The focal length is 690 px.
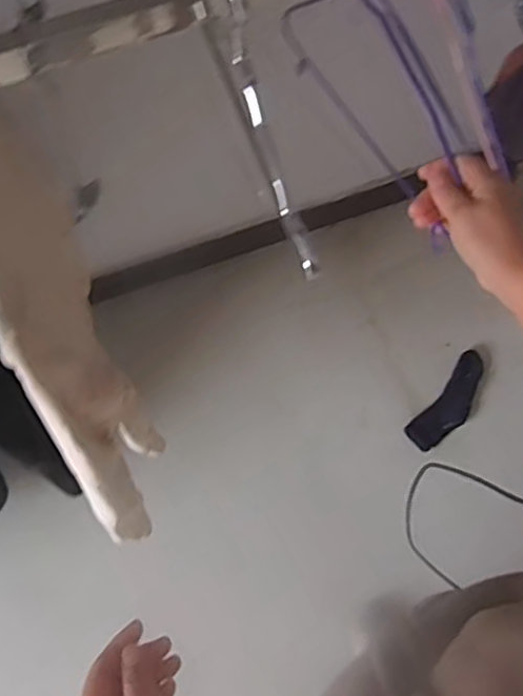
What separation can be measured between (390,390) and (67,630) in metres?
0.824

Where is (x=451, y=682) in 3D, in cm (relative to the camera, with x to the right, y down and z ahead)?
(8.1, 14.2, 29.6)

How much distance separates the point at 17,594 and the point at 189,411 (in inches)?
20.66

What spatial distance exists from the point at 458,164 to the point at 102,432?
538mm

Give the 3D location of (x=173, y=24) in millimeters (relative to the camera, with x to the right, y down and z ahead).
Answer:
(-78, -287, 604)

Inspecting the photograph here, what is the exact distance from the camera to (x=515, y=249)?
51.2 cm

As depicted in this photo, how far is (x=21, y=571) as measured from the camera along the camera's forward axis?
1.362 m

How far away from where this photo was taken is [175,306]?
162.7 centimetres

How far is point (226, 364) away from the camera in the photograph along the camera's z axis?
5.318 ft

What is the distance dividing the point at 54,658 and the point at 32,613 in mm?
96

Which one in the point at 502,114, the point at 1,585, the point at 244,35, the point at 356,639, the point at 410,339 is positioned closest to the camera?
the point at 244,35

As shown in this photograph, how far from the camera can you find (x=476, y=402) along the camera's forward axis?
4.679ft

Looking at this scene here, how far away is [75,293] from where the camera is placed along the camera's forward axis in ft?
3.301

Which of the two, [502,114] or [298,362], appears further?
[298,362]

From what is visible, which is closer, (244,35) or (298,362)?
(244,35)

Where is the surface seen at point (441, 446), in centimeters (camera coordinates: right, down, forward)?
(36.8, 19.9, 140.9)

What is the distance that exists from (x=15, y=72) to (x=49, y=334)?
1.065ft

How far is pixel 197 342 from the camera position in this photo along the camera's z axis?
1625 mm

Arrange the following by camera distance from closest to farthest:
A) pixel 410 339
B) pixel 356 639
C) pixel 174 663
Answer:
pixel 174 663
pixel 356 639
pixel 410 339

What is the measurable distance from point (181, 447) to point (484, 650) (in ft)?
4.446

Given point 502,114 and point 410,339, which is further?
point 410,339

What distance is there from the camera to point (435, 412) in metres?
1.381

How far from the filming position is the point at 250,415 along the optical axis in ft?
5.301
